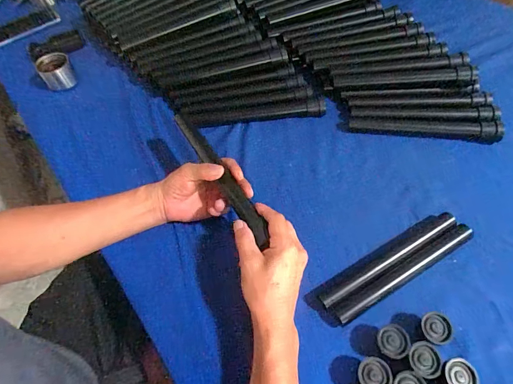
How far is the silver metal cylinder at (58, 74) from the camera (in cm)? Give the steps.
Opposite edges: (50, 53), (61, 91)
Actual size ≈ 7.9 cm
Size in pixels = √((61 − 50)² + (91 − 53)²) = 40 px
Focal length ≈ 330 px
Distance from the camera = focal length × actual size / size in pixels = 330 × 7.9 / 40 = 65.2 cm
